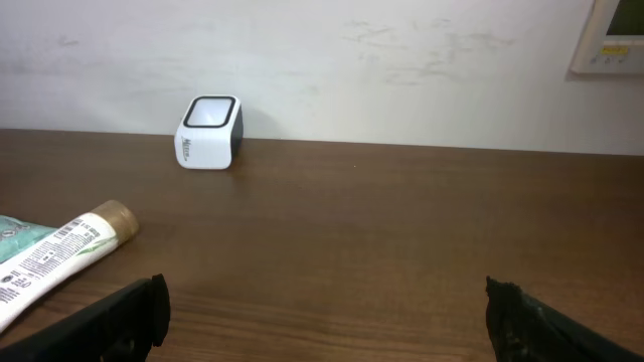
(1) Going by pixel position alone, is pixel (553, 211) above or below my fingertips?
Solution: Pixel (553, 211) appears above the fingertips in the picture.
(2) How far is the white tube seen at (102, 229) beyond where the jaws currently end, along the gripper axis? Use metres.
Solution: About 0.207 metres, forward only.
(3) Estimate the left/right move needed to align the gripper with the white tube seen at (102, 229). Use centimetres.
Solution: 22.3 centimetres left.
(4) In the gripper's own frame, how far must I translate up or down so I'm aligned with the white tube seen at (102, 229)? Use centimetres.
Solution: Shift 11.3 centimetres down.
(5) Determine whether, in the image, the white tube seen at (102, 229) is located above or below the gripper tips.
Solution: In the image, the white tube seen at (102, 229) is above the gripper tips.
